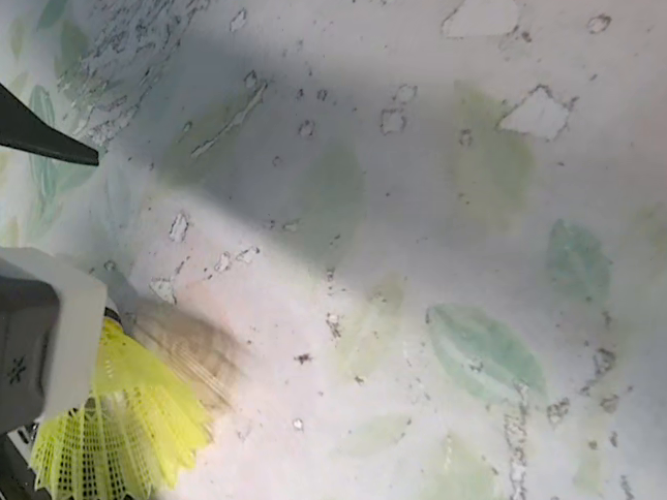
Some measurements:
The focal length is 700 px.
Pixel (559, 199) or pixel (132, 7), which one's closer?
pixel (559, 199)
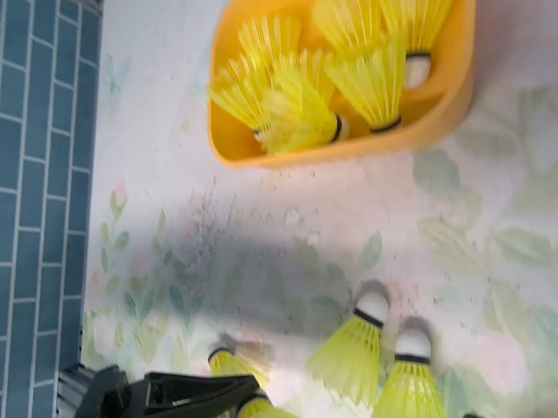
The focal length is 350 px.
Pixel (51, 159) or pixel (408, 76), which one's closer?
pixel (408, 76)
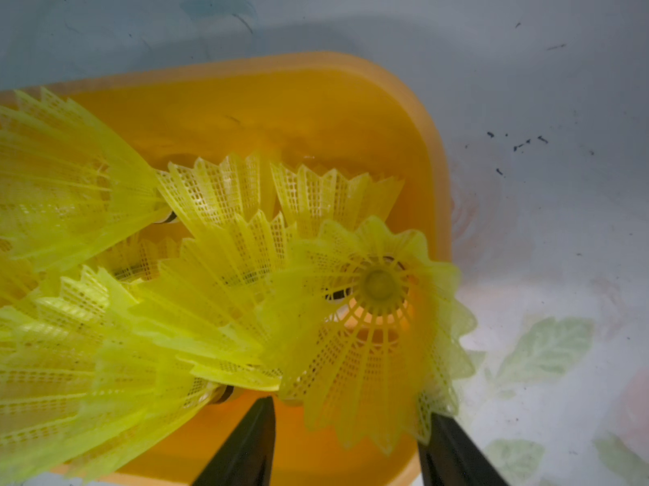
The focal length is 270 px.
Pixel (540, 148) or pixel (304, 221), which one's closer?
pixel (304, 221)
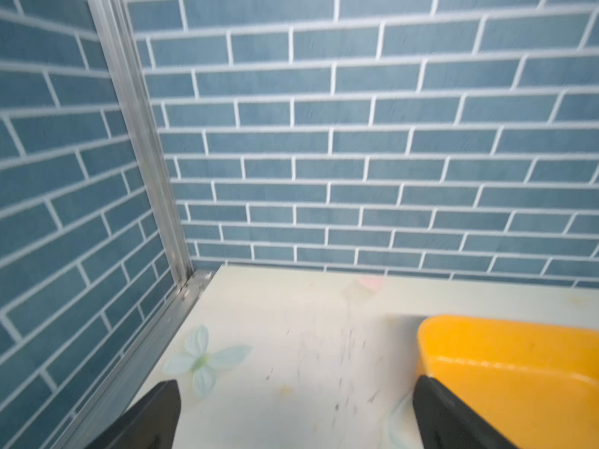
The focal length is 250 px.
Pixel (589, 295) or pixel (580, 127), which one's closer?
pixel (580, 127)
